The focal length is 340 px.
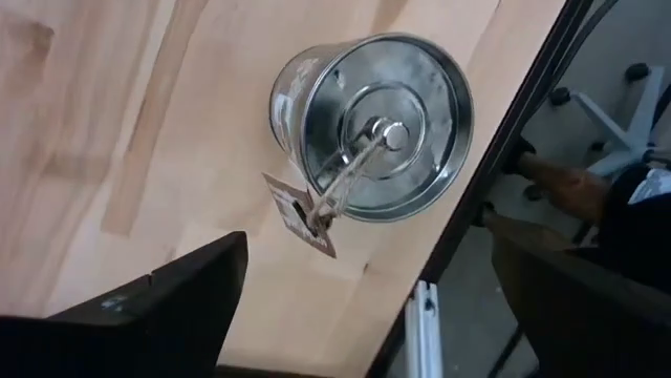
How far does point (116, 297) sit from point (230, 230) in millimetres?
167

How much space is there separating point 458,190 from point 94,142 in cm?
25.7

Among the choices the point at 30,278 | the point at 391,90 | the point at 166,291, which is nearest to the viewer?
the point at 166,291

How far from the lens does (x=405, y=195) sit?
0.159m

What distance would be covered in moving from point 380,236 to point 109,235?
0.186 meters

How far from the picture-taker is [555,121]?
0.952m

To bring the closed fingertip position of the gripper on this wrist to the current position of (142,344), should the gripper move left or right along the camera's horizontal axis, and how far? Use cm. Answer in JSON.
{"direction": "left", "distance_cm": 4.4}

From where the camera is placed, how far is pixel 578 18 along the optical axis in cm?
25.5

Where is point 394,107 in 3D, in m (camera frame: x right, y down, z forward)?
(0.023, -0.034, 0.140)

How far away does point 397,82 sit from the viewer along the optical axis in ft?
0.449

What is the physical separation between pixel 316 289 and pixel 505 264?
194 mm

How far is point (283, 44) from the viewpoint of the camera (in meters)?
0.202

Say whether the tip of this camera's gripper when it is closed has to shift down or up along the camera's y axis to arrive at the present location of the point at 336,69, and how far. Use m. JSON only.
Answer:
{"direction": "up", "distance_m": 0.064}

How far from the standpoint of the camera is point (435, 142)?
0.502ft

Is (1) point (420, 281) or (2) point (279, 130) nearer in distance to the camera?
(2) point (279, 130)

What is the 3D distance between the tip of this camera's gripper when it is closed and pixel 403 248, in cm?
18.4

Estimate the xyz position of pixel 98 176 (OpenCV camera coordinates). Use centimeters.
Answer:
(-13.7, -0.8, 19.2)

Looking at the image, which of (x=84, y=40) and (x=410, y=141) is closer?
(x=410, y=141)

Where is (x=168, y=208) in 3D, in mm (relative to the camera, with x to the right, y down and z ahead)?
(-106, 10, 211)

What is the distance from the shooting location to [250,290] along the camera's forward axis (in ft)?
0.818

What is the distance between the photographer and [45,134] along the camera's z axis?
0.178 meters

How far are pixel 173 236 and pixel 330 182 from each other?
0.132 metres

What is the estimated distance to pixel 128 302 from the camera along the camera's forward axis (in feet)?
0.205

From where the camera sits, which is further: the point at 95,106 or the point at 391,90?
the point at 95,106

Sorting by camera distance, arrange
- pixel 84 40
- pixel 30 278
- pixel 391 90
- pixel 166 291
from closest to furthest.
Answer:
pixel 166 291
pixel 391 90
pixel 84 40
pixel 30 278

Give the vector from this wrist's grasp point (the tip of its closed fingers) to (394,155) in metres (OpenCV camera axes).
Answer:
(0.015, -0.035, 0.038)

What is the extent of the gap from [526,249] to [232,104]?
0.175m
